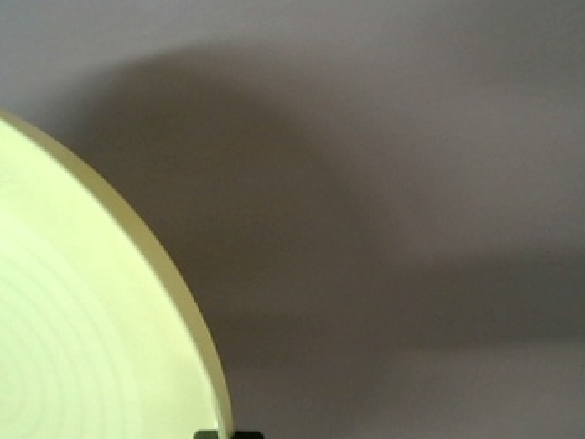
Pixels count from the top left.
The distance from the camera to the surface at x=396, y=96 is 21.9 centimeters.
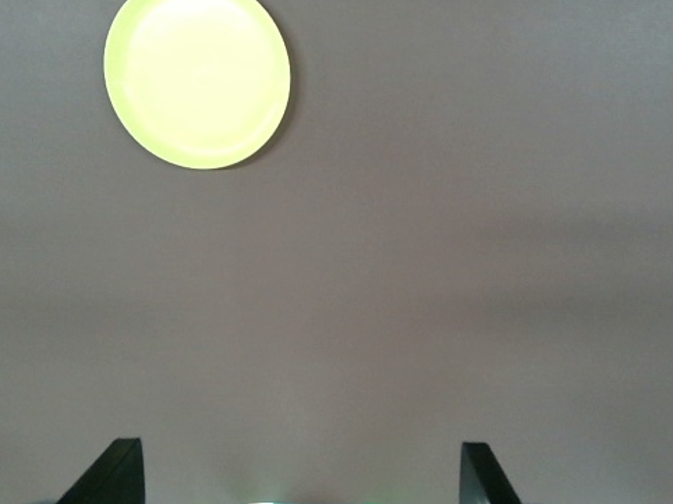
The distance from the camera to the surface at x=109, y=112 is 56.8 centimeters.
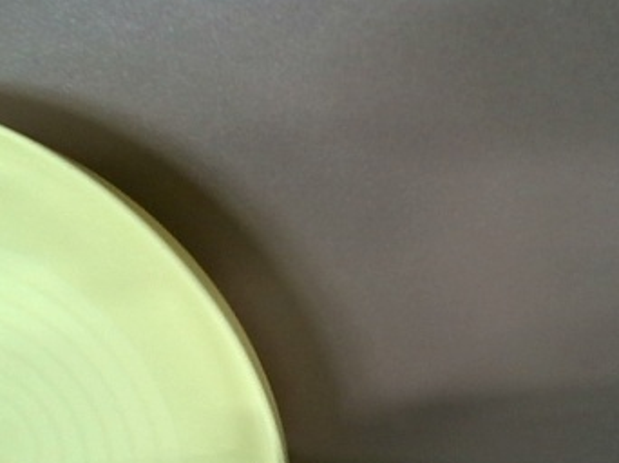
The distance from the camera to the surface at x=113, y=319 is 16.3 centimeters.
